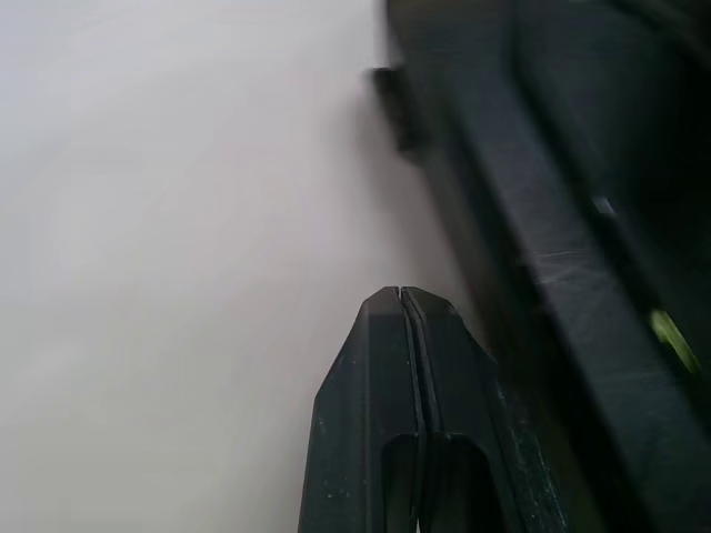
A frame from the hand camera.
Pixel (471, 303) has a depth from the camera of 3 inches.
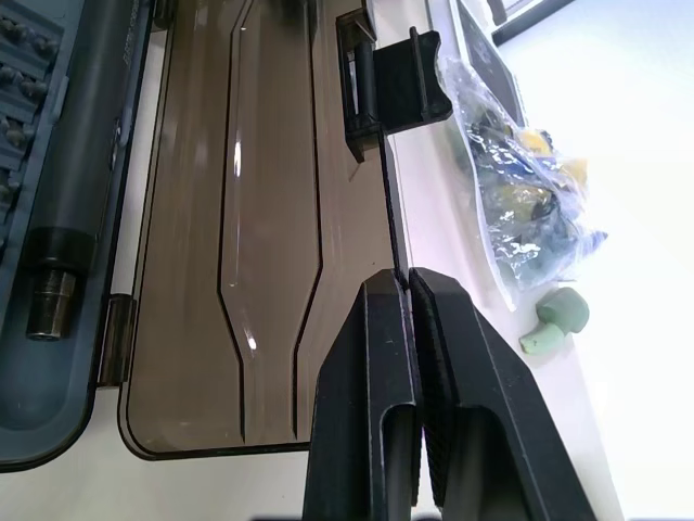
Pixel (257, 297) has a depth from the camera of 5 inches.
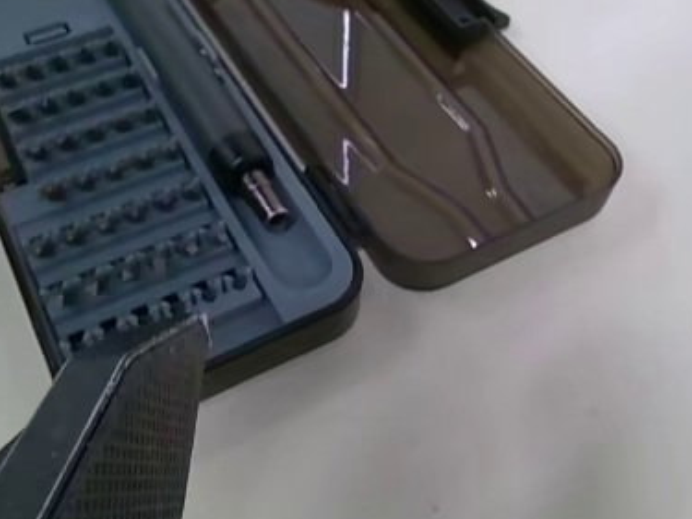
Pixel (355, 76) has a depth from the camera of 10 inches.
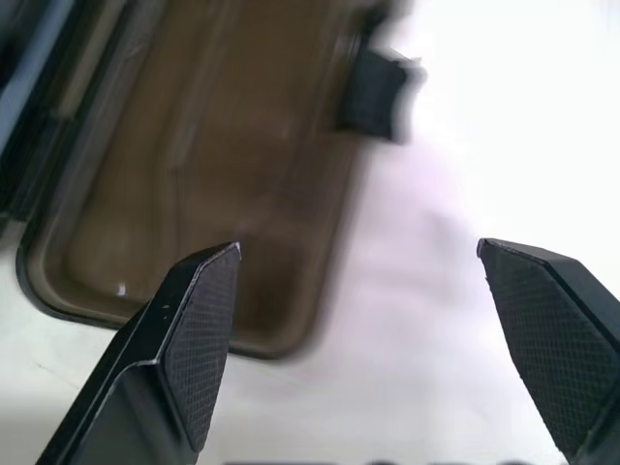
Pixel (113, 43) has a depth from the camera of 4 inches.
